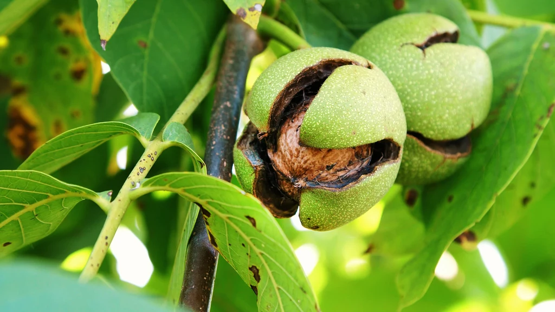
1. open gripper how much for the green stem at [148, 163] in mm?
4 millimeters
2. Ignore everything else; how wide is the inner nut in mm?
30 millimeters
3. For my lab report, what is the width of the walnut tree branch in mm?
8 millimeters
